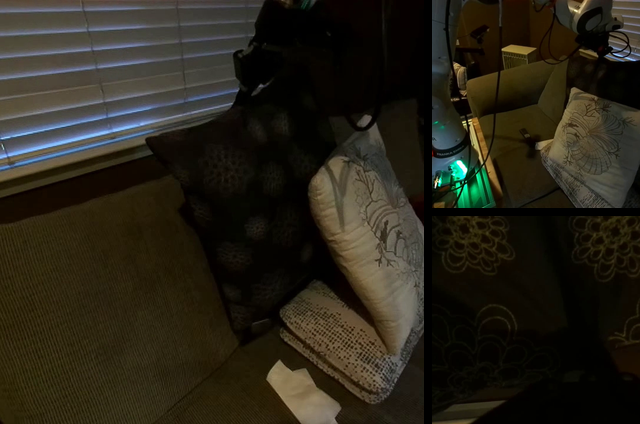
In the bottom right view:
How long would a straight line from the surface at (518, 324) to the black pillow at (534, 281) be?
[A] 0.024 m [B] 0.006 m [C] 0.012 m [D] 0.003 m

[A]

Where along the depth axis is the black pillow at (534, 281), counting from the camera?
[A] 0.148 m [B] 0.076 m [C] 0.288 m

[A]

From the camera, how far is the surface at (533, 280)?
[A] 0.263 m [B] 0.467 m [C] 0.148 m [D] 0.830 m

[C]

Does the surface at (518, 324) sit beyond the 0.09 m mark from the camera?
[A] Yes [B] No

[A]

Less than 0.3 m between the lens and the surface at (519, 273)?
[A] Yes [B] No

[A]

